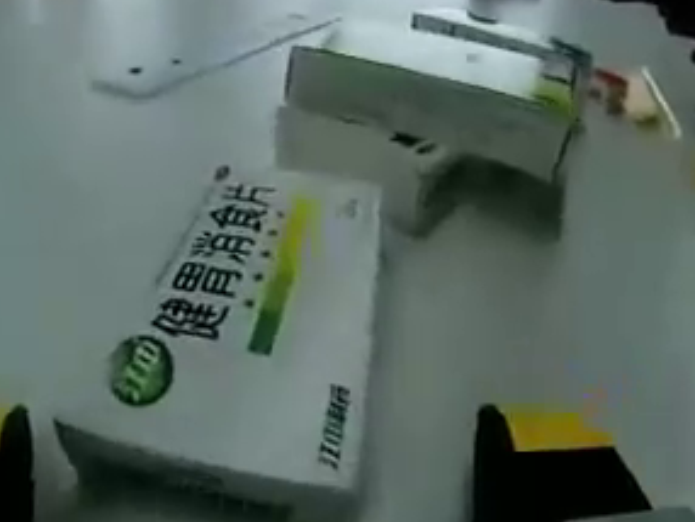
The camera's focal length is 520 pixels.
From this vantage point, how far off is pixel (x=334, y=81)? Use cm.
It's about 21.1 cm away.
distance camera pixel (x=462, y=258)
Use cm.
Estimated at 20.5 cm.
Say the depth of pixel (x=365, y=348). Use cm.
I'd say 12.4 cm.
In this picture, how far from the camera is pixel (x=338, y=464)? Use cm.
9.8 cm.
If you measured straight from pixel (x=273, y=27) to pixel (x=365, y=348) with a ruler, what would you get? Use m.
Best guess: 0.417 m.
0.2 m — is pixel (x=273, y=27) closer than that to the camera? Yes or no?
No
